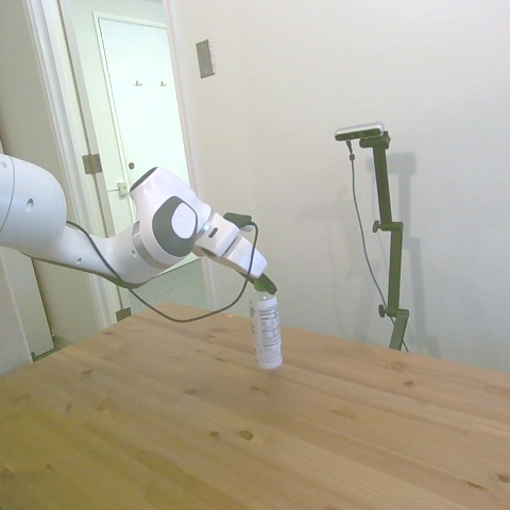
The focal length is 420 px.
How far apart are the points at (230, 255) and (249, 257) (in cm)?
3.4
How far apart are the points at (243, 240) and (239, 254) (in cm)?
2.6
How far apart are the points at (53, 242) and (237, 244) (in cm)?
30.6
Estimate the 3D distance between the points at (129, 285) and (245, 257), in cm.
20.8
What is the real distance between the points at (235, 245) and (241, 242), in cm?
1.2
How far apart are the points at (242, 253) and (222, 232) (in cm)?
5.1
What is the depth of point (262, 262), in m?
0.748
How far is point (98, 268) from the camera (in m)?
0.687
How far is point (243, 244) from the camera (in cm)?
73.4
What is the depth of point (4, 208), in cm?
47.3
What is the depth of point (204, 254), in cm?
76.9
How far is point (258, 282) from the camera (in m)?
0.837
